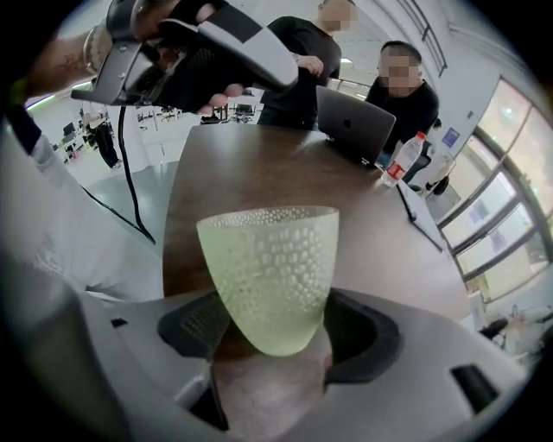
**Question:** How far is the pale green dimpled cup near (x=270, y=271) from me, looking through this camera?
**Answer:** roughly 49 mm

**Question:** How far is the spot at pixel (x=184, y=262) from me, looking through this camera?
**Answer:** roughly 122 mm

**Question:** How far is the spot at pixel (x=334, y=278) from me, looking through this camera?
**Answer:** roughly 152 mm

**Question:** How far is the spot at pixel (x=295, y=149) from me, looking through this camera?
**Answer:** roughly 370 mm

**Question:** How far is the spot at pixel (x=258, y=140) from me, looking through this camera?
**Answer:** roughly 363 mm

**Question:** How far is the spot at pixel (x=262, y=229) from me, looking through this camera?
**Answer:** roughly 45 mm

